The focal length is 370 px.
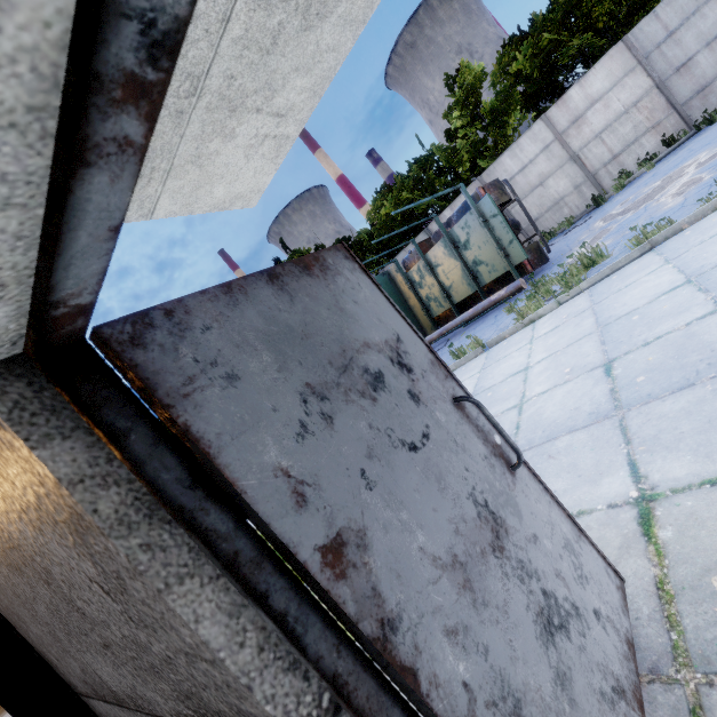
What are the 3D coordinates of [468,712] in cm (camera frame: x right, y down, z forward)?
(27, 88, 90)

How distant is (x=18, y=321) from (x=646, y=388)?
153 inches

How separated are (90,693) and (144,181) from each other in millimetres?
2717

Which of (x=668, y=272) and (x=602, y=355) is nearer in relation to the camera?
(x=602, y=355)

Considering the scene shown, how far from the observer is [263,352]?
1077 mm

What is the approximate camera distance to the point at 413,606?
37.8 inches

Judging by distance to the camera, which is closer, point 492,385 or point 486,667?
point 486,667

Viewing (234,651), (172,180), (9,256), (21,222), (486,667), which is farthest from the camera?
(172,180)

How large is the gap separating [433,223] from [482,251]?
640 centimetres

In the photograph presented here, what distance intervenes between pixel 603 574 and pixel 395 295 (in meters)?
13.6

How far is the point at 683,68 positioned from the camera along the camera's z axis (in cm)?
1141

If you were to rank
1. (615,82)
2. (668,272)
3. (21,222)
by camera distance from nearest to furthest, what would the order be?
1. (21,222)
2. (668,272)
3. (615,82)

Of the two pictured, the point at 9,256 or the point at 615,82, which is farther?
the point at 615,82

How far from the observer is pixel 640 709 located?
1.37 meters

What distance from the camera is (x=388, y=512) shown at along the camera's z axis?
3.51 feet

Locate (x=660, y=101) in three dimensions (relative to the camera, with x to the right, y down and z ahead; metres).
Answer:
(9.68, -8.25, 11.82)

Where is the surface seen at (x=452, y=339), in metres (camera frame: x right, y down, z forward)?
(2.92, -0.60, 11.39)

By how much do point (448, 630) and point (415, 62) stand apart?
328 feet

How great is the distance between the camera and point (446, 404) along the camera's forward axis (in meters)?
1.59

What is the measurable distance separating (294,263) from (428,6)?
326 feet

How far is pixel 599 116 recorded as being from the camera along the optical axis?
12.6 metres

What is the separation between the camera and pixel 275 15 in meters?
1.26

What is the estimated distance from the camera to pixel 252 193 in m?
2.10
